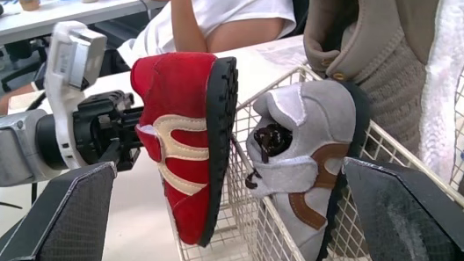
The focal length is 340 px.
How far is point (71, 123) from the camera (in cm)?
26.5
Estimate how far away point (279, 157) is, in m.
0.22
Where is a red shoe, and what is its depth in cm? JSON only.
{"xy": [186, 89], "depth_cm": 21.0}
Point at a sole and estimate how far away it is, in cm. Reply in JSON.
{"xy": [221, 97], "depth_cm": 20.4}
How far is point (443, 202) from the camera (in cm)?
6.8
